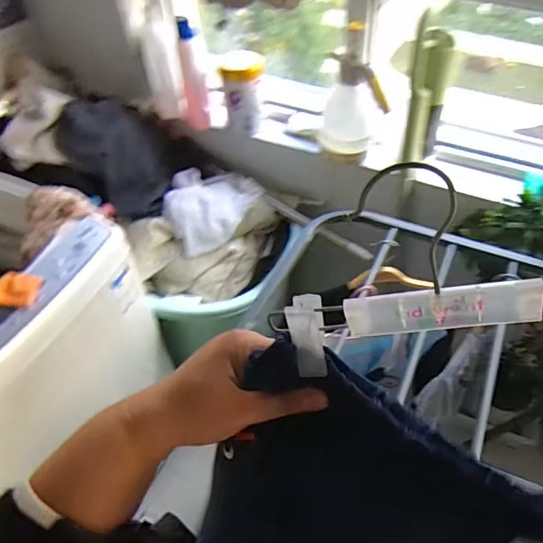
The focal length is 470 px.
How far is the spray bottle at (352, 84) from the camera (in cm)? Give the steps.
Edge pixels: (362, 21), (343, 162)
Physical size ≈ 38.0 cm
Size in pixels = √((362 - 343)² + (162 - 21)²) = 142 px
Depth = focal length · physical size / size in pixels = 470 · 38.0 / 142 = 125.8 cm
